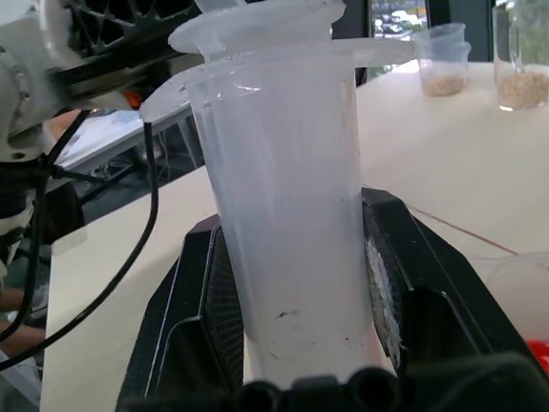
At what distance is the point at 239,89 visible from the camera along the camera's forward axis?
0.225 ft

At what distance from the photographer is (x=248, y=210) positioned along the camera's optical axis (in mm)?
77

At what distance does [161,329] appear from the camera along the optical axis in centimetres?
6.2

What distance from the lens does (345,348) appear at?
88 millimetres

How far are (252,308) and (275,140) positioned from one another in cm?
3.8

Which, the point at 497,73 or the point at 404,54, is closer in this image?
the point at 404,54

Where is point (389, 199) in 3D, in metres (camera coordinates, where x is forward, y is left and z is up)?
(0.081, -0.024, 0.001)

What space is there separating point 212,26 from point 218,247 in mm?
43

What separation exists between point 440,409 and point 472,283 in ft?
0.067

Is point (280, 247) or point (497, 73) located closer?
point (280, 247)

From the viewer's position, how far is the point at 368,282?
3.40 inches

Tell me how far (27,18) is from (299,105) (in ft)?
0.507

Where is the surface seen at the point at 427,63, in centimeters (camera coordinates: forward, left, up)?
(59.6, -24.1, 22.5)

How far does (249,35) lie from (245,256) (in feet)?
0.145

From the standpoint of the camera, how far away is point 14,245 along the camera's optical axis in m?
0.248

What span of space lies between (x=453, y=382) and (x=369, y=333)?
0.029 meters

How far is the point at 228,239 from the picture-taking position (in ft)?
0.267

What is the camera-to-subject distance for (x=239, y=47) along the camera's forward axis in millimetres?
72

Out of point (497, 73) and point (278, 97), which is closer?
point (278, 97)

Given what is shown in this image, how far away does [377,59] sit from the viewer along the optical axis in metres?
0.074

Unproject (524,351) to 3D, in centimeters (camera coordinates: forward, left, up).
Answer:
(6.3, -4.1, -2.4)
